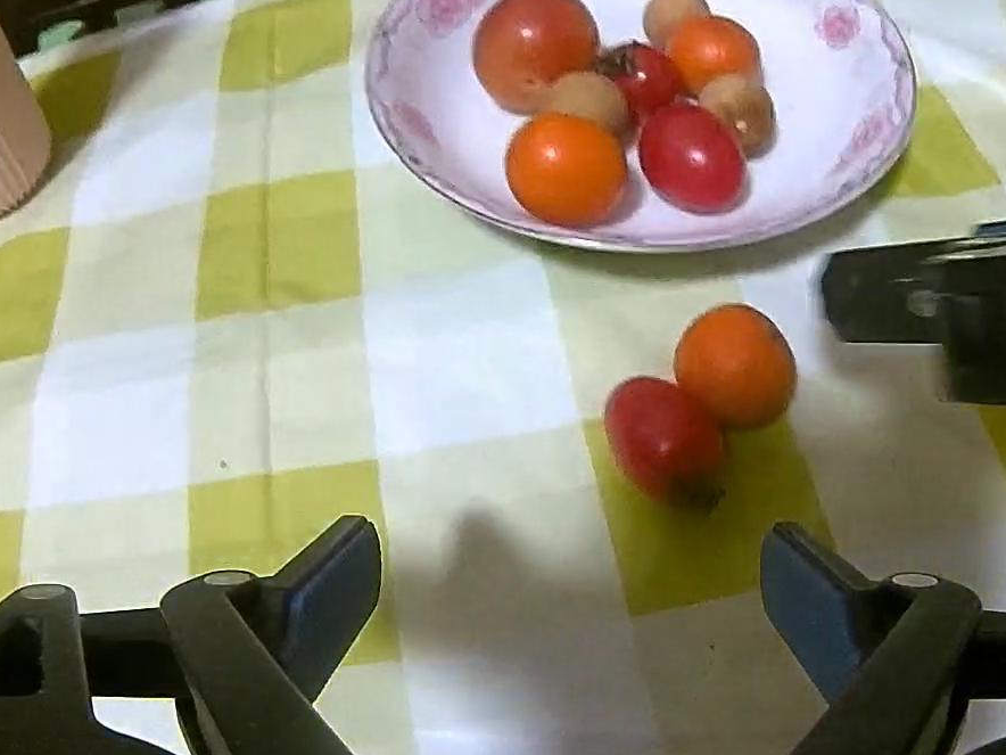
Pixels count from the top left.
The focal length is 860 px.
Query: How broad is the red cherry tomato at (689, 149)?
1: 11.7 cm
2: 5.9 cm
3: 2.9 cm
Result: 3: 2.9 cm
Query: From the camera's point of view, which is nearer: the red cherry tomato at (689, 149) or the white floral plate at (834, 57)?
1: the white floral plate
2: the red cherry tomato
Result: 2: the red cherry tomato
